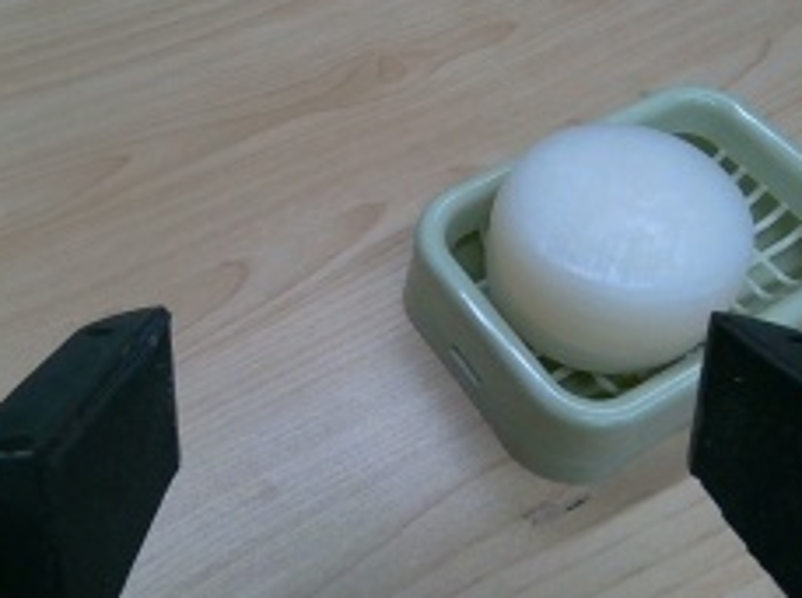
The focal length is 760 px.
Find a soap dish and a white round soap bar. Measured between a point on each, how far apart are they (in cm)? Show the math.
Soap dish: at (576, 417), depth ≈ 18.2 cm
White round soap bar: at (621, 218), depth ≈ 18.6 cm
Offset in the image plane ≈ 5.0 cm
Depth offset = 18.6 − 18.2 = 0.4 cm
Total distance = √(offset in the image plane² + depth offset²) = √(5.0² + 0.4²) = 5.0 cm
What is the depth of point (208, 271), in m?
0.243
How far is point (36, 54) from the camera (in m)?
0.295
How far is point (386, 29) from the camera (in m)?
0.305
